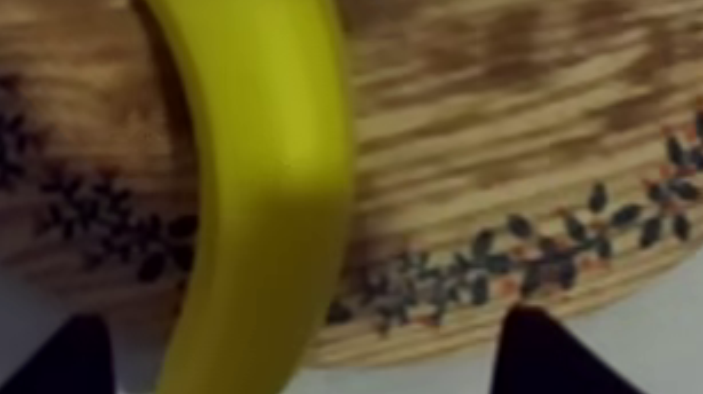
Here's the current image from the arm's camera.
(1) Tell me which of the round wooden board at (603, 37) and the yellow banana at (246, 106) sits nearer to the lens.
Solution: The yellow banana.
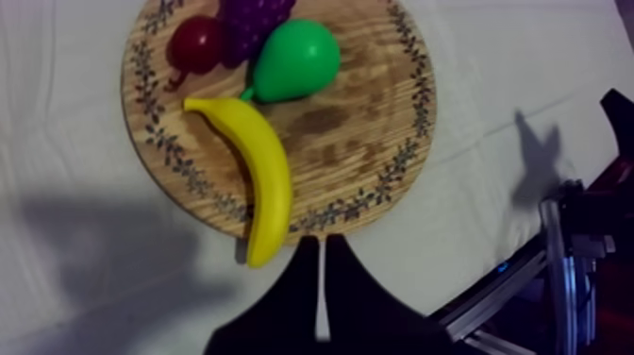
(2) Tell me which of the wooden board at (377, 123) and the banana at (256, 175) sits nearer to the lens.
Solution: The banana.
